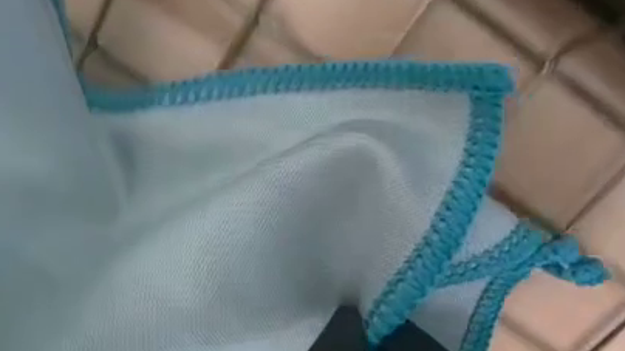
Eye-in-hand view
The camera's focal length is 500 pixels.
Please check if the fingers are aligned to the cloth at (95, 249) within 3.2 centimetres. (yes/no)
No.
